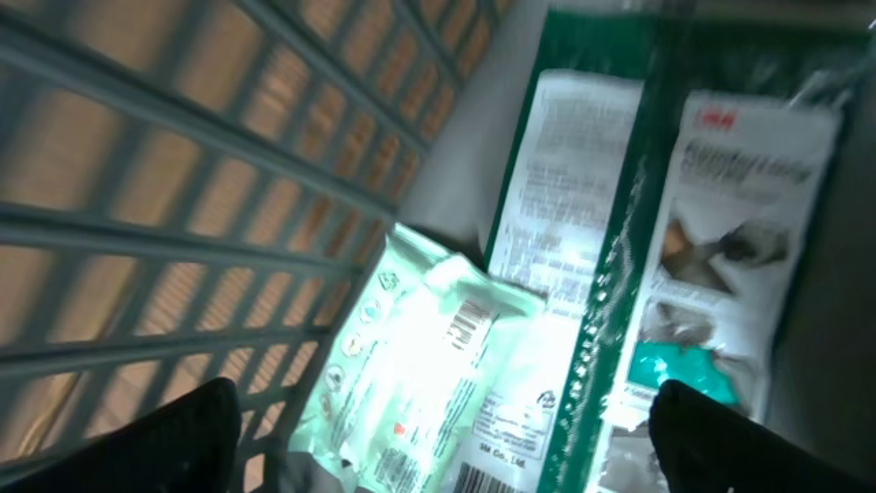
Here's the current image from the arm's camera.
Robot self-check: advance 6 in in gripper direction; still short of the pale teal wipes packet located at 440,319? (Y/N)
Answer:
N
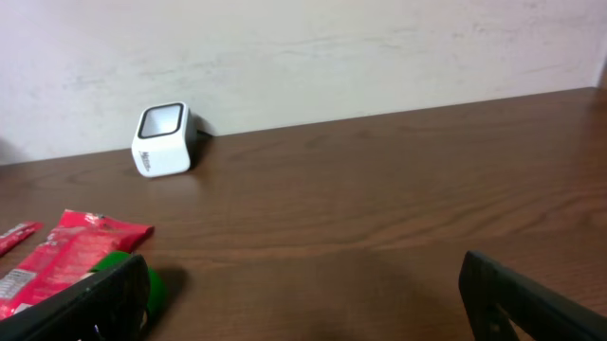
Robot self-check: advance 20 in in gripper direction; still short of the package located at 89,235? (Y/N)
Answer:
N
